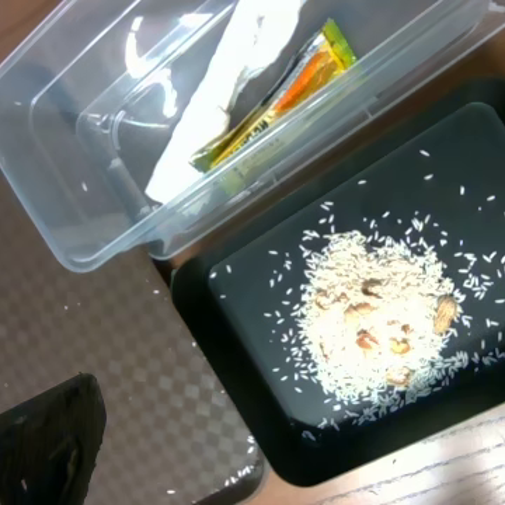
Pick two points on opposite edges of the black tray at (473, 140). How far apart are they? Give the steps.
Real size ≈ 20.0 cm
Opposite edges: (330, 170), (478, 413)
Size in the image = sqrt((478 - 330)^2 + (413 - 170)^2) = 285 px
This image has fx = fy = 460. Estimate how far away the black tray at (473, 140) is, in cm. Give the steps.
Depth = focal length * real size / size in the image = 460 * 20.0 / 285 = 32.3 cm
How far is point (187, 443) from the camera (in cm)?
38.9
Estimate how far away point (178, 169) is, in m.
0.332
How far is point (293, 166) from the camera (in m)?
0.334
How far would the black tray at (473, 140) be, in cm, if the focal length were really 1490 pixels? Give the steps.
Depth = focal length * real size / size in the image = 1490 * 20.0 / 285 = 104.6 cm
